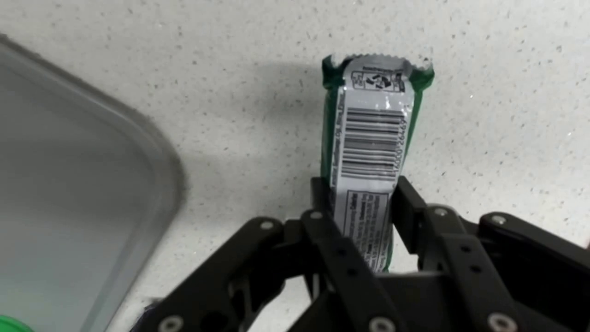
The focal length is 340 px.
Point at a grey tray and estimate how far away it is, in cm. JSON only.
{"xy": [91, 172], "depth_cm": 23.5}
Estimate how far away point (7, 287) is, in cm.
28.8
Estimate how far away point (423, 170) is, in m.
0.229
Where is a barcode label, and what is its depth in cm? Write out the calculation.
Position in the image: (375, 127)
Edge pixels: (372, 179), (376, 109)
Size in the image = √((376 − 372)² + (179 − 109)²) = 70 px
Real size ≈ 3.1 cm
Distance from the camera = focal length × real size ÷ size in the image = 340 × 3.1 ÷ 70 = 15.1 cm
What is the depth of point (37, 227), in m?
0.259
